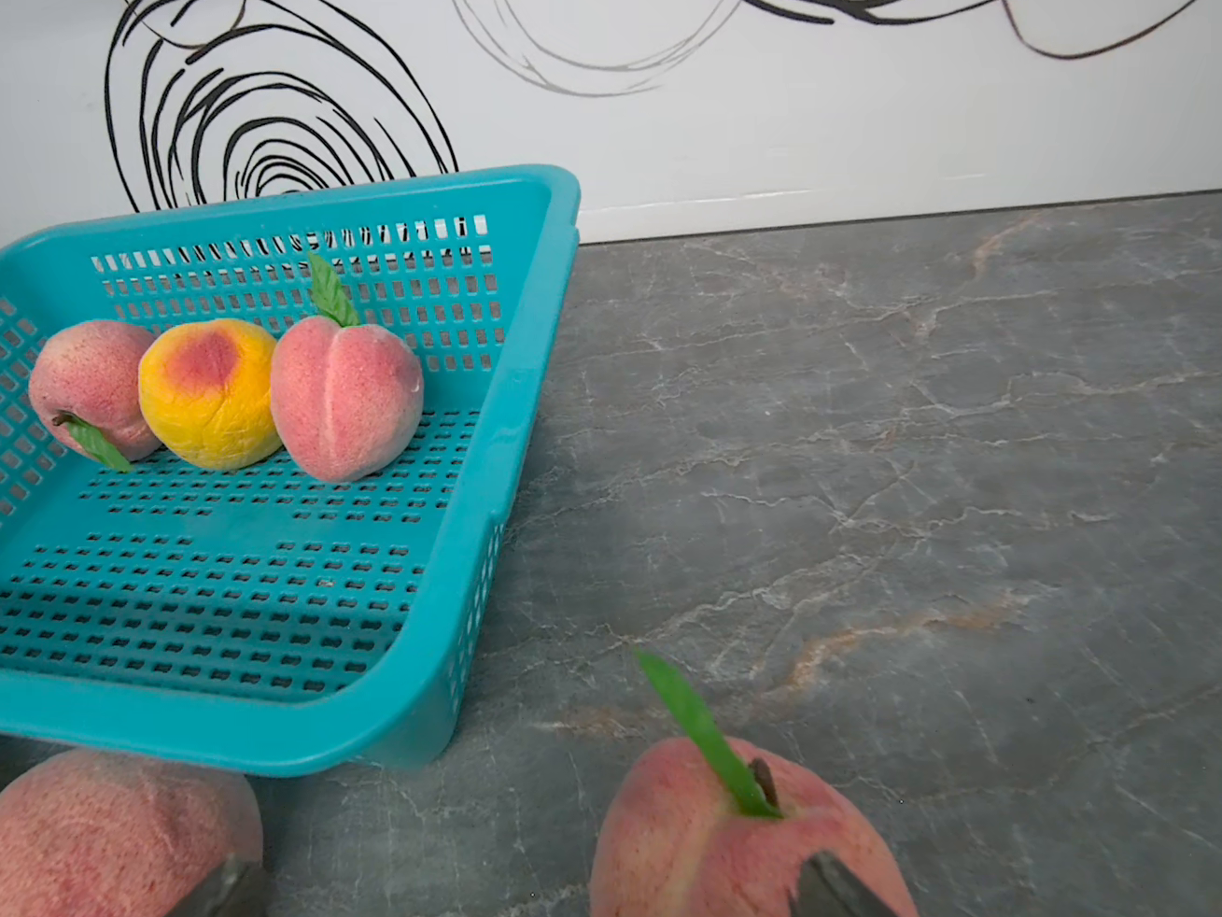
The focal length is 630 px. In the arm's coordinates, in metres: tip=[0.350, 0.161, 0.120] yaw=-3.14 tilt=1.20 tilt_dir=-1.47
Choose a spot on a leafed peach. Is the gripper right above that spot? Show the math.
Leafed peach: pixel (709, 874)
Where the gripper would land: (602, 902)
Offset right in the image ≈ 0.024 m
Offset up in the image ≈ 0.002 m
Image right, in the arm's axes = (cos(yaw), sin(yaw)) = (cos(-3.14), sin(-3.14)) = (-1.000, -0.002)
Image up, in the arm's axes = (-sin(yaw), cos(yaw)) = (0.002, -1.000)
Move = offset right · image right + offset up · image up = 0.024 · (-1.000, -0.002) + 0.002 · (0.002, -1.000) = (-0.024, -0.002) m
Goal = tip + move = (0.350, 0.161) + (-0.024, -0.002) = (0.326, 0.159) m
Length of the move = √((-0.024)² + (-0.002)²) = 0.024 m
Lined up (within 0.02 m)? 0.024 ≥ 0.02, so no
